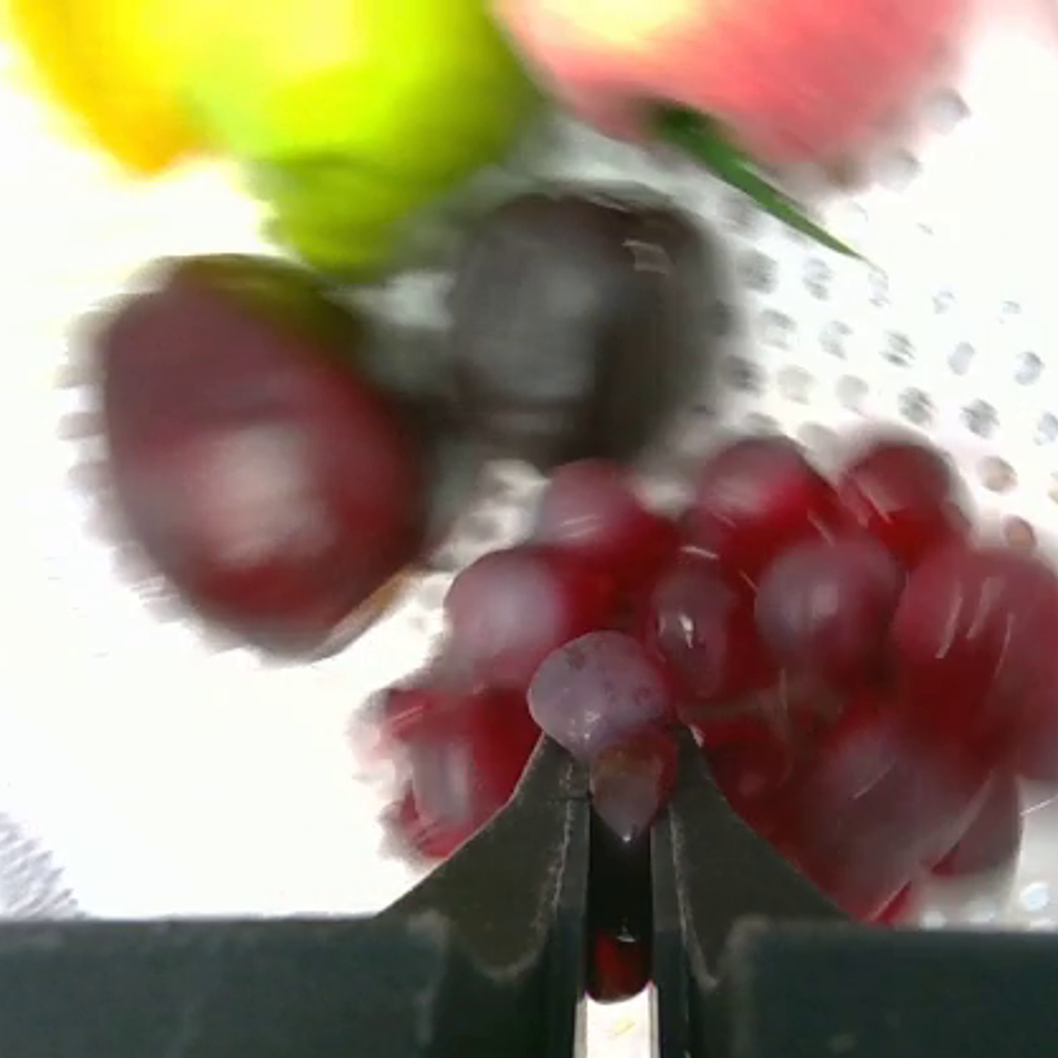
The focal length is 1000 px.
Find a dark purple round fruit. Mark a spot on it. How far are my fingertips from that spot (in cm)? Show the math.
Where the fingertips would meet: at (627, 746), depth ~ 14.9 cm
Dark purple round fruit: at (267, 469), depth ~ 18.8 cm
Ahead = object depth - fingertip depth = 18.8 - 14.9 = 3.9 cm
Right of the fingertips ~ -6.8 cm
Down from the fingertips ~ -4.7 cm
Total distance = sqrt(ahead**2 + right**2 + down**2) = sqrt(3.9**2 + (-6.8)**2 + (-4.7)**2) = 9.1 cm
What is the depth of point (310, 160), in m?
0.182
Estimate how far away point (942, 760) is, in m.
0.145
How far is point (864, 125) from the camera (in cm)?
15.6
